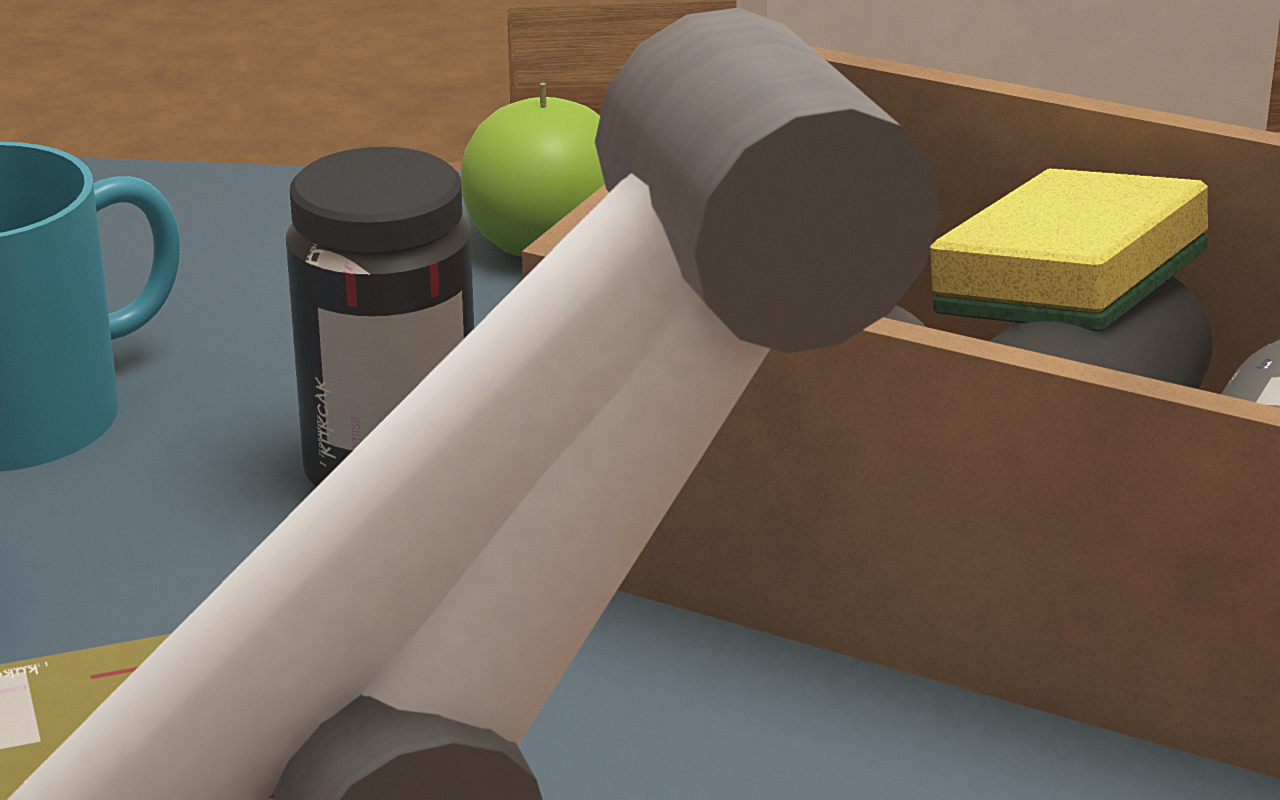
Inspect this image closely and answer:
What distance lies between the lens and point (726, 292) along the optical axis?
0.538 meters

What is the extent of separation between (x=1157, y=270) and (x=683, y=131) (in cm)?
38.1

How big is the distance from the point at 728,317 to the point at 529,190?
542 mm

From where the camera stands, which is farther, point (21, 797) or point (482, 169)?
point (482, 169)

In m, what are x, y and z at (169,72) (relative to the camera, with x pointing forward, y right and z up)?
(3.431, -0.606, 0.422)

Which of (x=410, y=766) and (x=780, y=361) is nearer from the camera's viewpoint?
(x=410, y=766)

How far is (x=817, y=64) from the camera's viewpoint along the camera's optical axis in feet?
1.821

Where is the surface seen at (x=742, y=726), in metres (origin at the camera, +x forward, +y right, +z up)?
(0.832, 0.032, -0.102)

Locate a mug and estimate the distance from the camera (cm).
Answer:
[65, 300], 95.1 cm

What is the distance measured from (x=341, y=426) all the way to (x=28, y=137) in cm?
244.1

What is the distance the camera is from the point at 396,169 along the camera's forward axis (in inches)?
36.02

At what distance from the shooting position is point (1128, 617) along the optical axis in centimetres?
80.8

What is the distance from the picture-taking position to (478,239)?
1.132 meters

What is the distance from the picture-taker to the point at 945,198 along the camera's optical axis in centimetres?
99.3

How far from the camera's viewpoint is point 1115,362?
0.840 meters

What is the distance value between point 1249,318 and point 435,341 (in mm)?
293

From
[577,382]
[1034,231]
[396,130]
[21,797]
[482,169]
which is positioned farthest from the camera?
[396,130]

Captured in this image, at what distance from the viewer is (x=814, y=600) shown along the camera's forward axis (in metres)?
0.861
